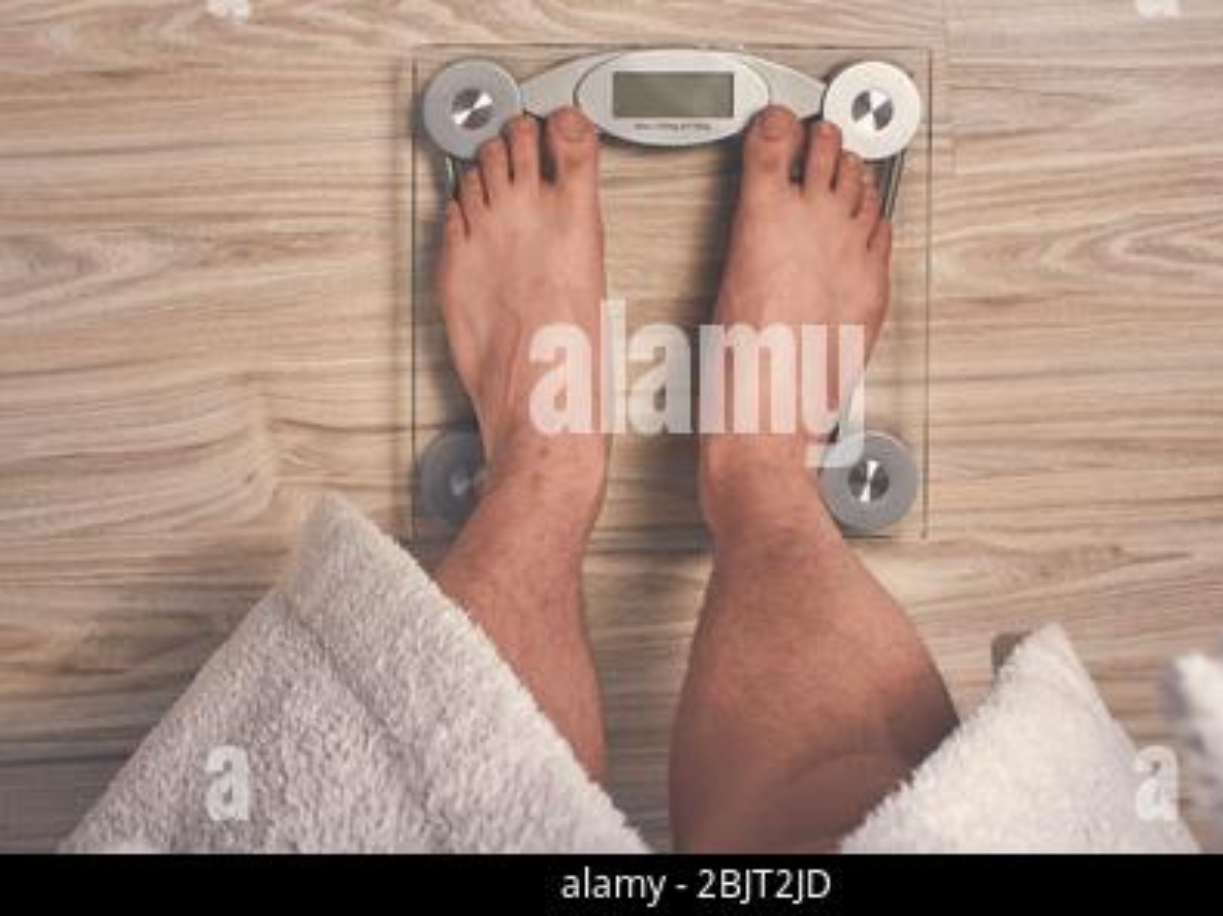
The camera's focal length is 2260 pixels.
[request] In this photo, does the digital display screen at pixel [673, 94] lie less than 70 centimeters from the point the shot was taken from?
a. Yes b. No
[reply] b
